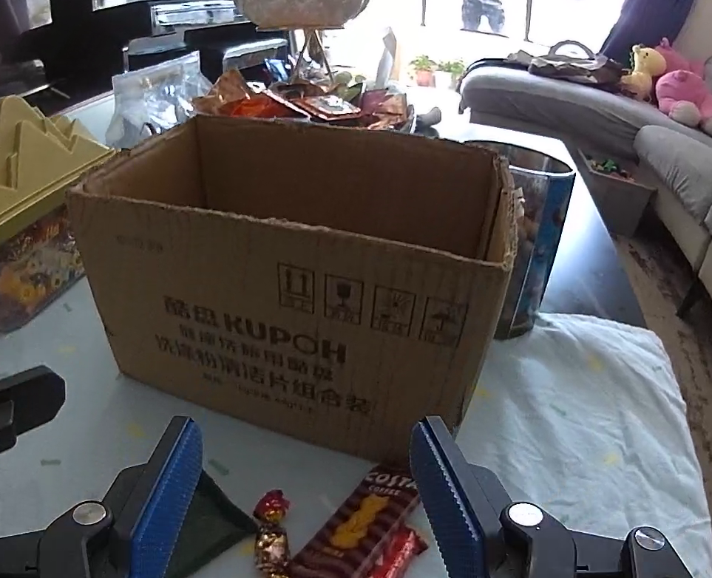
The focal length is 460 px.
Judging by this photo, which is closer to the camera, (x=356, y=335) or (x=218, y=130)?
(x=356, y=335)

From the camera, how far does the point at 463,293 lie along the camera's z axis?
0.561 ft

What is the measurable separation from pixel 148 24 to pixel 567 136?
5.331 ft

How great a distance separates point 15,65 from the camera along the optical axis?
126.7 centimetres

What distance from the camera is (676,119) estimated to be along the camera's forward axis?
60.89 inches

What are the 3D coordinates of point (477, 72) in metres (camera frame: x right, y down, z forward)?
(0.540, -0.927, 1.758)

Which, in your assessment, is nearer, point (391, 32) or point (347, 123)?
point (347, 123)

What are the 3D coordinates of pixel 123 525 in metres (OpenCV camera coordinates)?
(-0.041, 0.043, 0.067)

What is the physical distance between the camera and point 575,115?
5.059 feet

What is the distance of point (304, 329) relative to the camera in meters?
0.207

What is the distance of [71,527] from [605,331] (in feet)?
1.329

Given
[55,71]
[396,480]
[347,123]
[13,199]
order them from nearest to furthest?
[396,480] < [13,199] < [347,123] < [55,71]

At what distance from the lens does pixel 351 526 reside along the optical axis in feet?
0.677

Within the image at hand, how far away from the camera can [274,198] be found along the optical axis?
340mm

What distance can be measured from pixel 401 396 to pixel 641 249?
154.5cm

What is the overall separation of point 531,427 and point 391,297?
0.173 m

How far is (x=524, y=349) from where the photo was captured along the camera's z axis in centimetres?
34.6

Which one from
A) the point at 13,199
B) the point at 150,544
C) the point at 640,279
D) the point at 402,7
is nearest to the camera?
the point at 150,544

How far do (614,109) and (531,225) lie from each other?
5.346ft

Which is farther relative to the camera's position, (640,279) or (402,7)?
(402,7)

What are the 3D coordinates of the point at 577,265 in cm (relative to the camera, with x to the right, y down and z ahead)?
(25.3, -2.7, 47.5)

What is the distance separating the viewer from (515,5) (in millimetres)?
3244

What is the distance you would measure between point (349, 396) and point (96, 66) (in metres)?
1.804
